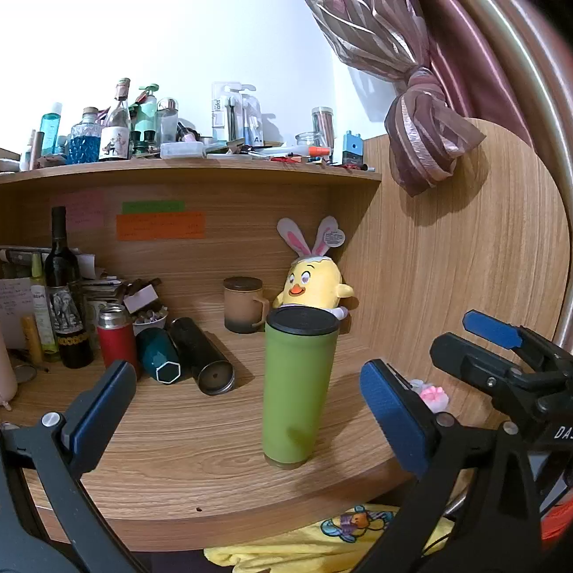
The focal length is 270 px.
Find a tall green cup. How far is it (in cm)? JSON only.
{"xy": [301, 335], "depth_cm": 20.8}
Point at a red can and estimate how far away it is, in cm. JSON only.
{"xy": [115, 329], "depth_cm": 37.6}
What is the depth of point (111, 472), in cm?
22.8
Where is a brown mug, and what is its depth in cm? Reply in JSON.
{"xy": [247, 309], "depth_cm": 60.1}
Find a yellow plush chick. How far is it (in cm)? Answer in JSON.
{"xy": [313, 283], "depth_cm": 58.3}
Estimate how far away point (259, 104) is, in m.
0.590
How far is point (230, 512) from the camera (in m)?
0.199
